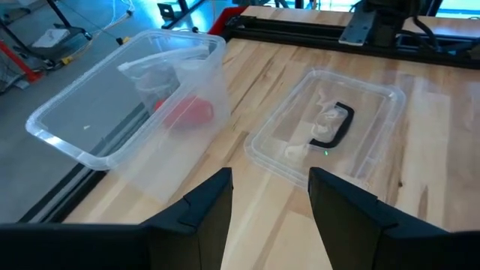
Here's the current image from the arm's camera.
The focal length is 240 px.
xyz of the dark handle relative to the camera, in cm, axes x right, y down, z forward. (17.1, -1.6, 40.6)
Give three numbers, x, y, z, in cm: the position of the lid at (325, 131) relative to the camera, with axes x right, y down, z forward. (14.3, -1.0, 41.3)
